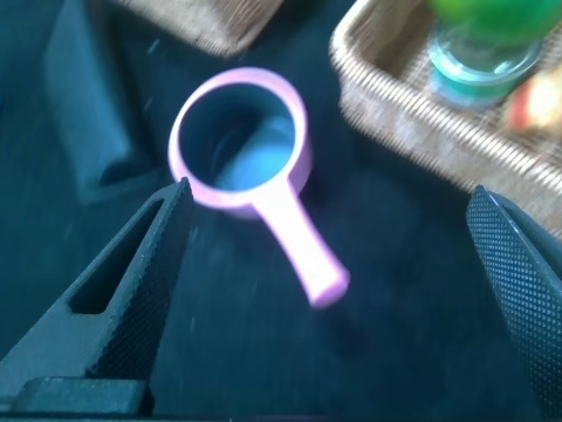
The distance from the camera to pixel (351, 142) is 0.28 m.
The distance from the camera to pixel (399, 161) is 0.27 m.
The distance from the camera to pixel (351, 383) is 0.24 m.
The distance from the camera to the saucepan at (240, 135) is 0.30 m.
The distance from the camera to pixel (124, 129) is 0.29 m.
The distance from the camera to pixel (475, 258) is 0.24 m.
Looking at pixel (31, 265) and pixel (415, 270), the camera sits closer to pixel (415, 270).
